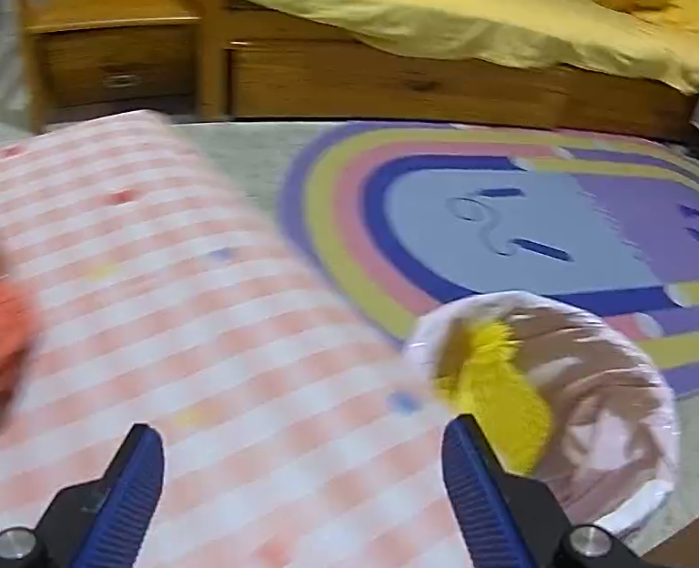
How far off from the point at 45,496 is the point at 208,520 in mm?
67

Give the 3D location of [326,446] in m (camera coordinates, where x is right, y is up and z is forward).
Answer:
(-0.009, -0.067, 0.225)

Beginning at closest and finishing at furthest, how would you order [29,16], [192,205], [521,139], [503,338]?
[192,205]
[503,338]
[29,16]
[521,139]

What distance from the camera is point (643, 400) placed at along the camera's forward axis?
0.483m

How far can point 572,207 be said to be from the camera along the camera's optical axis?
1.234m

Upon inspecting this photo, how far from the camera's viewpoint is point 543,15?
1.344 metres

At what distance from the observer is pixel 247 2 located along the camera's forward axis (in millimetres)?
1145

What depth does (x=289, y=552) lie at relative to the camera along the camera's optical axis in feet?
0.617

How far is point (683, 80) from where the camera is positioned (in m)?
1.466

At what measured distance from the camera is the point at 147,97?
1.351m

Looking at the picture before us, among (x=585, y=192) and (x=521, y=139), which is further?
(x=521, y=139)

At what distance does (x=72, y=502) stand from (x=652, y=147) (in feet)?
6.288

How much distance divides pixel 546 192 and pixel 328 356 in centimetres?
113.6

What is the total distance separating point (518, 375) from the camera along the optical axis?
1.766 ft

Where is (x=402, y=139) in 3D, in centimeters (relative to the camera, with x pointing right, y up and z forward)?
(13.4, 35.5, 135.1)

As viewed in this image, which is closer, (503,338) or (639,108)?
(503,338)

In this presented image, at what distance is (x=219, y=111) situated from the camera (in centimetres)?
130.4

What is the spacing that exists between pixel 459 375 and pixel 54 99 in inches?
51.31

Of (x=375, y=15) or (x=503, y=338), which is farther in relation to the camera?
(x=375, y=15)

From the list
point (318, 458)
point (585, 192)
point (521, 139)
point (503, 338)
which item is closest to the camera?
point (318, 458)

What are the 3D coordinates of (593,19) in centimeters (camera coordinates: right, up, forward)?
(77.3, 81.8, 148.9)

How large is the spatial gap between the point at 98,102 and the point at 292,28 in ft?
1.825

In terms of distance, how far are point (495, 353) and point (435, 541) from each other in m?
0.324
